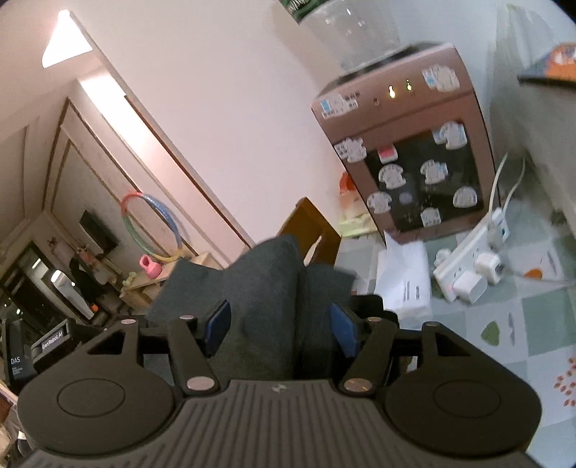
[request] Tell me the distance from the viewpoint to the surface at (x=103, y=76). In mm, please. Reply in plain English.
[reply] Somewhere near 1816mm.
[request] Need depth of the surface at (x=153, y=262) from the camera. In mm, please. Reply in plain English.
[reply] Around 2704mm.
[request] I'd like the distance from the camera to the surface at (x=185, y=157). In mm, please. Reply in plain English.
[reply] About 843mm.
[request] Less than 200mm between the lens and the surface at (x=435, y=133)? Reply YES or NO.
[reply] NO
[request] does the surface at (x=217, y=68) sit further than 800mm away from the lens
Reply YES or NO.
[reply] NO
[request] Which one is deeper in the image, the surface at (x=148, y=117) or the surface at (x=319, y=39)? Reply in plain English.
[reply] My answer is the surface at (x=148, y=117).
